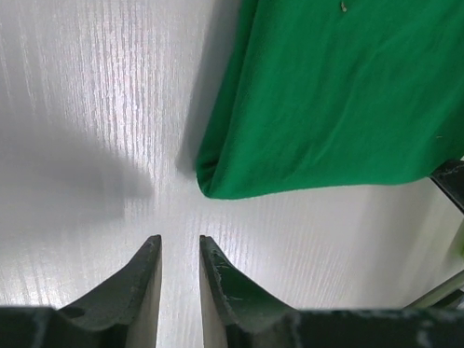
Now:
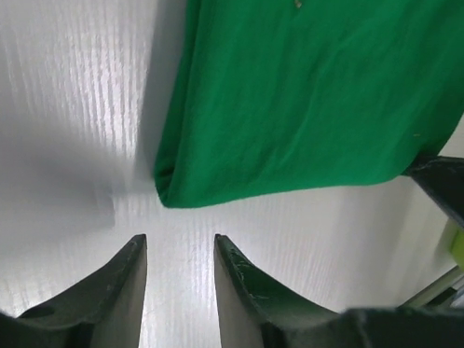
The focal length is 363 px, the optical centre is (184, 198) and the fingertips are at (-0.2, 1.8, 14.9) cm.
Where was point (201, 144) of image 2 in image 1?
[245, 138]
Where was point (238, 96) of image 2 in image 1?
[282, 94]
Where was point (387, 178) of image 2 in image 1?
[413, 179]
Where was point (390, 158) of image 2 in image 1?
[417, 159]
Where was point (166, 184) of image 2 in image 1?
[209, 176]
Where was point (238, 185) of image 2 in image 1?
[275, 179]
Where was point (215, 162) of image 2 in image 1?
[256, 157]
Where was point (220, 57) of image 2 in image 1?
[270, 57]
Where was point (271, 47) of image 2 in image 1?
[316, 48]
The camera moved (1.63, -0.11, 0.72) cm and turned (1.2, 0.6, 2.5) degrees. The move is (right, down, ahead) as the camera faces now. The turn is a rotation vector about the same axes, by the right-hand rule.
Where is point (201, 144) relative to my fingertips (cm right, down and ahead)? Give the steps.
Match in image 1: (245, 138)
Lens distortion: small
Without the rotation = (245, 138) rotated by (-1.2, -0.6, -2.5) degrees = (238, 143)
Shift in x = 238 - 201 = 37 px
Pixels from centre = 238 - 184 = 54 px
Depth = (focal length · move right - pixels from centre · move ahead) / shift = (363 · 1.63 - 54 · 0.72) / 37 = (591.69 - 38.88) / 37 = 552.81 / 37 = 14.9 cm
Right of the camera = (x - centre x) · depth / focal length = (201 - 184) · 14.9 / 363 = 0.7 cm
Down from the camera = (y - centre y) · depth / focal length = (144 - 198) · 14.9 / 363 = -2.2 cm
Offset = (right, down, depth) - fingertips = (0.7, -2.2, 14.9) - (-0.2, 1.8, 14.9) = (0.9, -4.0, 0.0) cm
Is that point where the fingertips would close? no
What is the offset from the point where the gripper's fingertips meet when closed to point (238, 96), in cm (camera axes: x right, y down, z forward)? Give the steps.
Match in image 1: (282, 94)
Lens distortion: small
Without the rotation = (282, 94) rotated by (-1.2, -0.6, -2.5) degrees = (273, 98)
Shift in x = 273 - 238 = 35 px
Pixels from centre = 273 - 184 = 89 px
Depth = (focal length · move right - pixels from centre · move ahead) / shift = (363 · 1.63 - 89 · 0.72) / 35 = (591.69 - 64.08) / 35 = 527.61 / 35 = 15.1 cm
Right of the camera = (x - centre x) · depth / focal length = (238 - 184) · 15.1 / 363 = 2.2 cm
Down from the camera = (y - centre y) · depth / focal length = (96 - 198) · 15.1 / 363 = -4.2 cm
Offset = (right, down, depth) - fingertips = (2.2, -4.2, 15.1) - (-0.2, 1.8, 14.9) = (2.4, -6.0, 0.2) cm
Is that point where the fingertips would close? no
